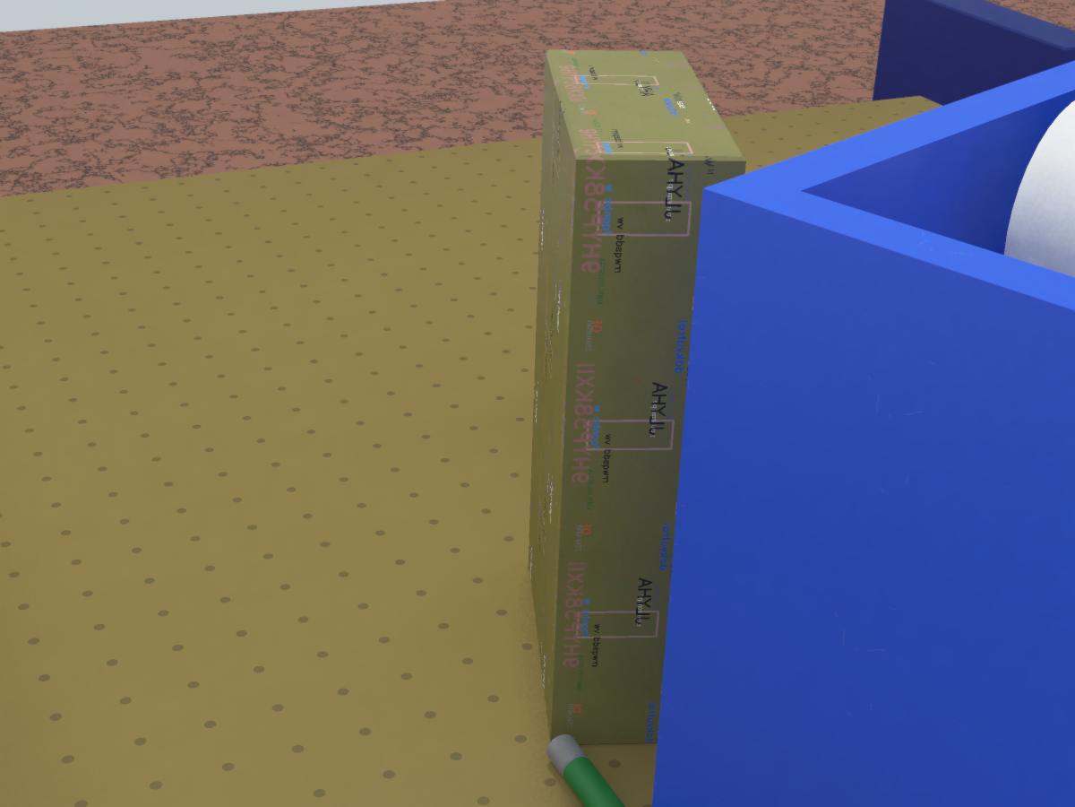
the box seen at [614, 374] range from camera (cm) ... 37.4
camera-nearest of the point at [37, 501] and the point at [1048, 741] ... point at [1048, 741]
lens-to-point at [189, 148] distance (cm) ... 364.6
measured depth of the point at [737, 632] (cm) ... 34.6
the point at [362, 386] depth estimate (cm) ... 61.3
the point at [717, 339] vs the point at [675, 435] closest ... point at [717, 339]
